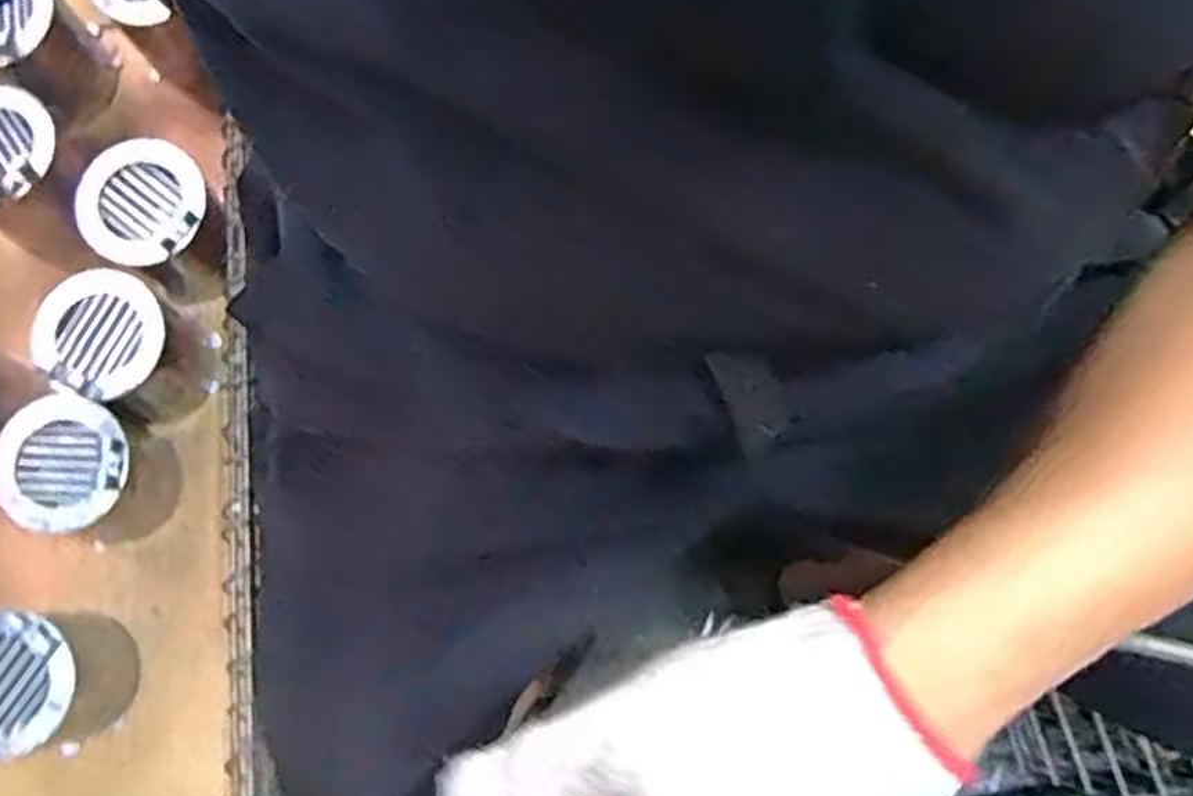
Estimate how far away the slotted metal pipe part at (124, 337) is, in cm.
67.8
